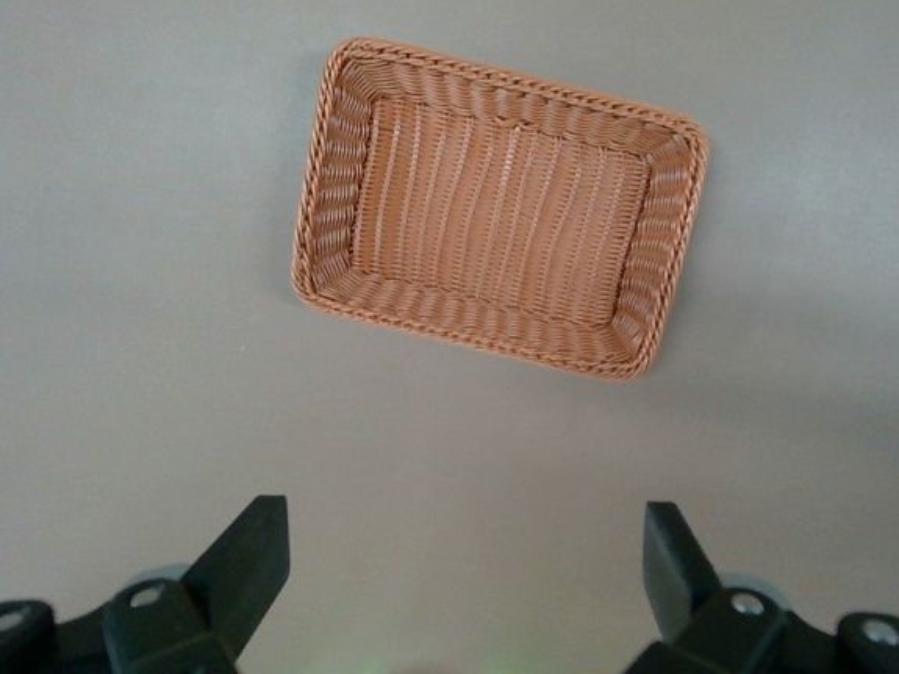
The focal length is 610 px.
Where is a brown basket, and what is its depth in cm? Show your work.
Pixel: (491, 208)
Edge pixels: (308, 165), (684, 254)
Span in pixels = √((684 - 308)² + (254 - 165)²) = 386 px
Physical span ≈ 34.5 cm
Distance from the camera = focal length · physical span / span in pixels = 610 · 34.5 / 386 = 54.5 cm
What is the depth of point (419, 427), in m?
0.641
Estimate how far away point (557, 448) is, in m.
0.643
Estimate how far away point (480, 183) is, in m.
0.594
